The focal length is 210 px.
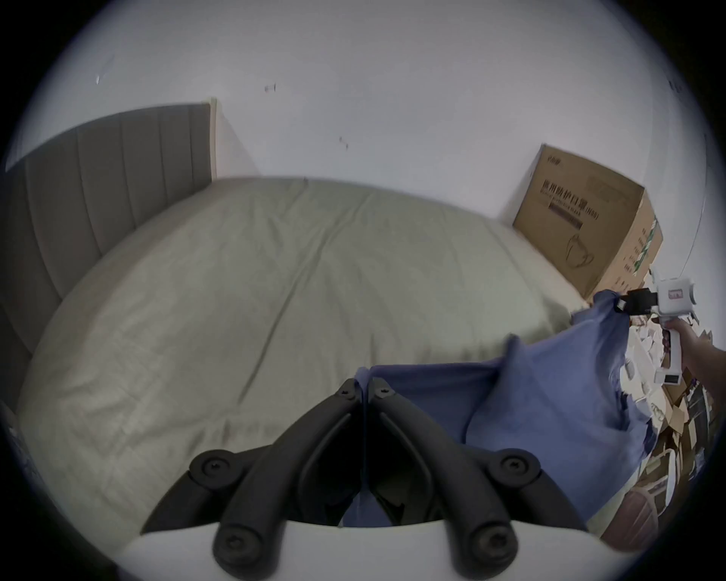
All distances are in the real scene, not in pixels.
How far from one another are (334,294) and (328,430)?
9.38 inches

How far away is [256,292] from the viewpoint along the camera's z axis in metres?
0.273

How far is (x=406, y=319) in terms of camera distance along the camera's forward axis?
0.937ft

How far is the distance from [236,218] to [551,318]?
0.766 metres

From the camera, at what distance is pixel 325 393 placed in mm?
192

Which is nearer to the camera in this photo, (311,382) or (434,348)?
(311,382)

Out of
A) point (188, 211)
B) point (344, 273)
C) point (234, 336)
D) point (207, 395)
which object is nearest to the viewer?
point (207, 395)

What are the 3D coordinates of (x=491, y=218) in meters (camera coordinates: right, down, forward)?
(0.663, -0.379, 0.943)

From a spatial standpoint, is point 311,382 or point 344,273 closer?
point 311,382

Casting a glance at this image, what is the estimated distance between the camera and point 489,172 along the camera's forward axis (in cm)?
79.4

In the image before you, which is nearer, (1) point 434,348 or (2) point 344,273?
(1) point 434,348

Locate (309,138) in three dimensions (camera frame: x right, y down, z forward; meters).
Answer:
(-0.219, -0.619, 0.712)

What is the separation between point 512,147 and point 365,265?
3.266ft

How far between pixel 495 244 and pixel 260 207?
711 mm

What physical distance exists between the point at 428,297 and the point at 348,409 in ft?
0.907

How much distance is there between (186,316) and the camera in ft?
0.715

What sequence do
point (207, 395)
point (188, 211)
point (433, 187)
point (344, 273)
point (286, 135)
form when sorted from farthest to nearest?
point (433, 187), point (286, 135), point (188, 211), point (344, 273), point (207, 395)

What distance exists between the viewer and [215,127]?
1.978 feet

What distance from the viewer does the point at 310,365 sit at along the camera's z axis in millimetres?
212

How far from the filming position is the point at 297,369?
0.673 feet

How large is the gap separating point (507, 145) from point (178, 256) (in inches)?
49.06

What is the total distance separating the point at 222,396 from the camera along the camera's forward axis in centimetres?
16.3

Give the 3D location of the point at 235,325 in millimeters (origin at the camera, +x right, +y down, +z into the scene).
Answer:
(-153, 41, 227)
